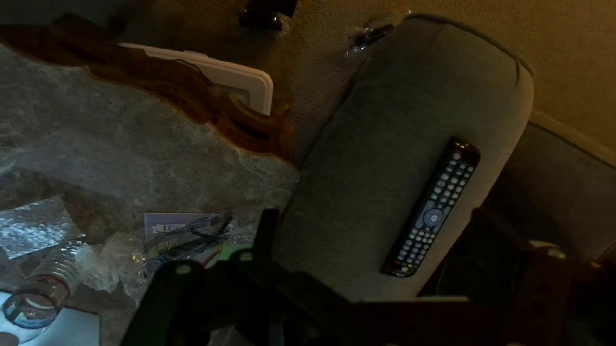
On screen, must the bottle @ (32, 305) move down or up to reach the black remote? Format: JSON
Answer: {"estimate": "up"}
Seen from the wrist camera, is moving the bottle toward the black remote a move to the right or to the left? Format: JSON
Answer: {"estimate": "right"}
